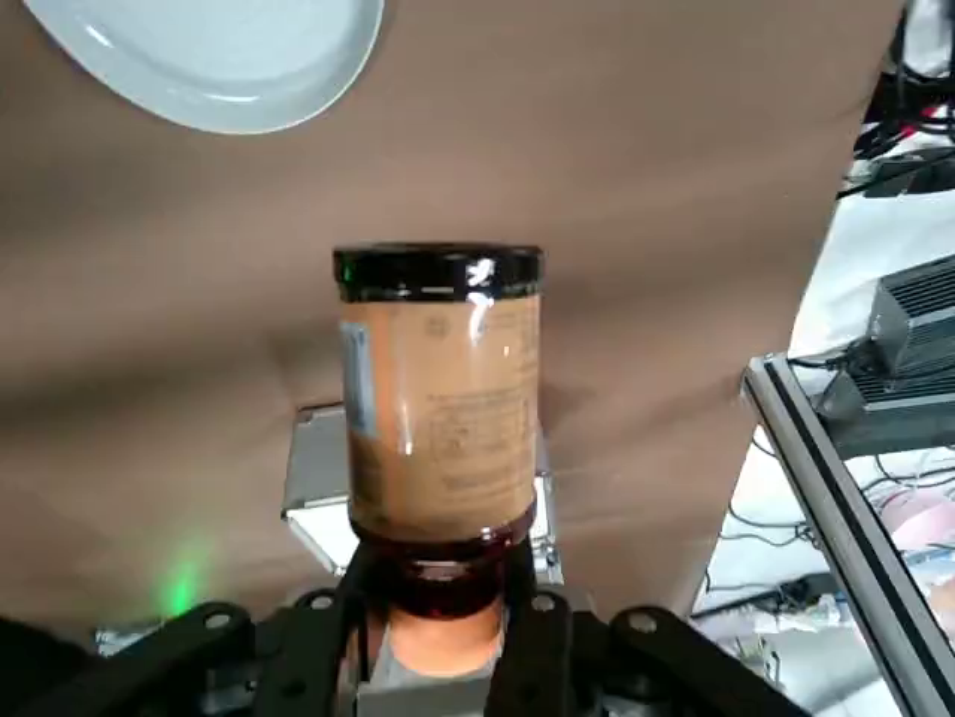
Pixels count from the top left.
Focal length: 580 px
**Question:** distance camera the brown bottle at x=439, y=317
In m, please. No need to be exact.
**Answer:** Depth: 0.10 metres.

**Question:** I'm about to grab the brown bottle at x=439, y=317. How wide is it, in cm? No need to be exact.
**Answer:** Close to 4 centimetres.

